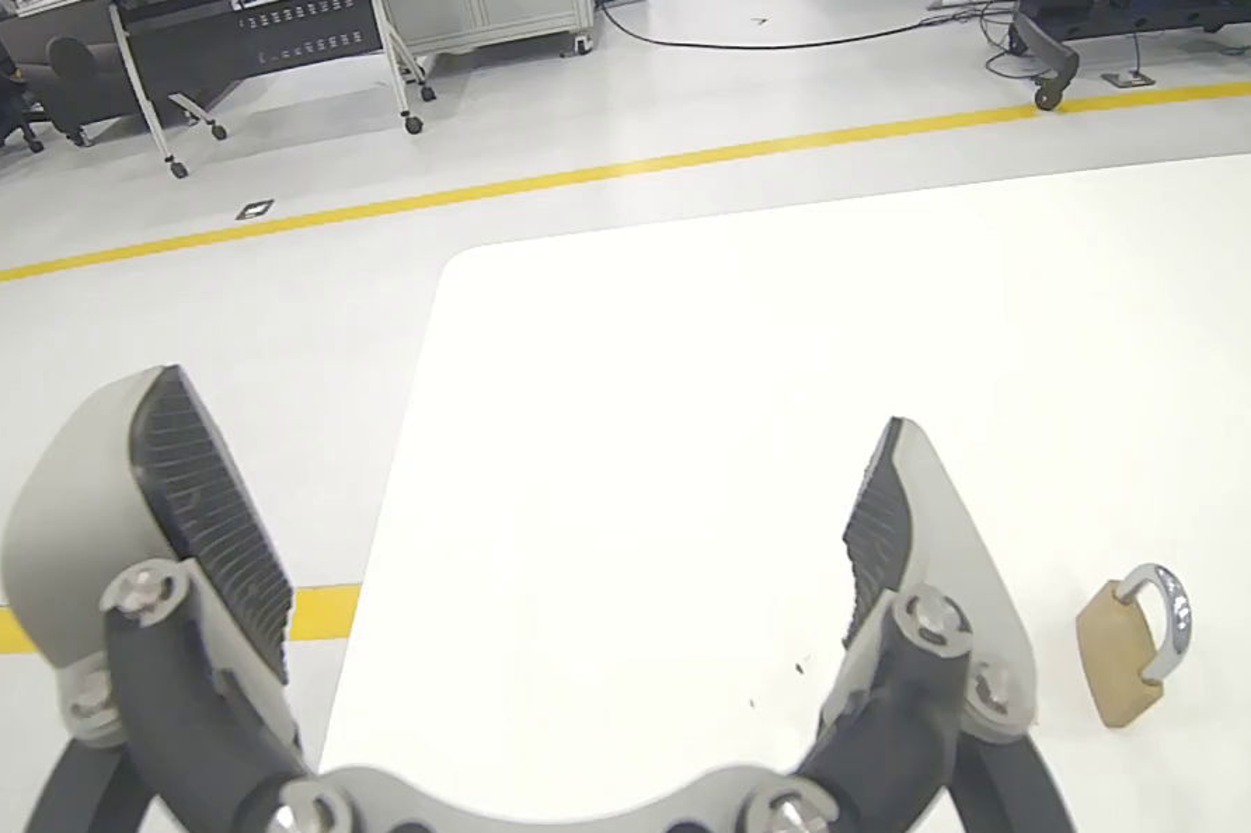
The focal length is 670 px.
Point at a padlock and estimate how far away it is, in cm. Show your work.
Position in the image: (1124, 655)
Edges: (1116, 581), (1158, 699)
Size in the image = √((1158 - 1116)² + (699 - 581)²) = 125 px
True size ≈ 4.1 cm
Distance from the camera = focal length × true size / size in the image = 670 × 4.1 / 125 = 22.0 cm
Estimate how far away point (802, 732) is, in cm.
26.1
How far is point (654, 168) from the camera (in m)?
2.175
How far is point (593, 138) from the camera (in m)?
2.438
